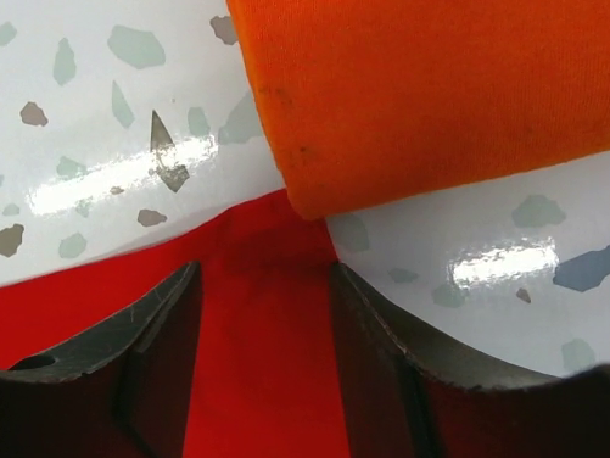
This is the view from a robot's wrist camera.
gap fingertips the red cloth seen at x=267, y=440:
7.1 centimeters
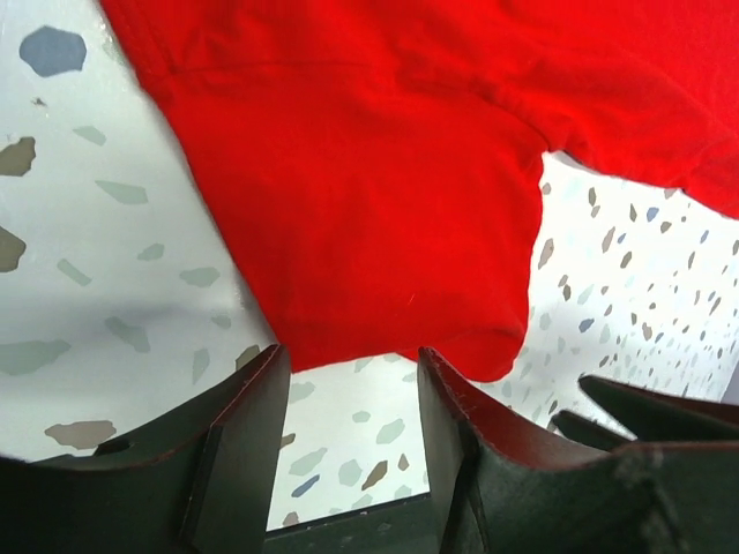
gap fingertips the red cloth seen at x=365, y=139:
8.9 centimeters
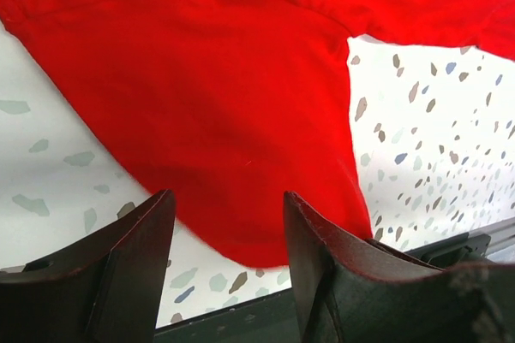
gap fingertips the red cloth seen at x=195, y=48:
8.2 centimeters
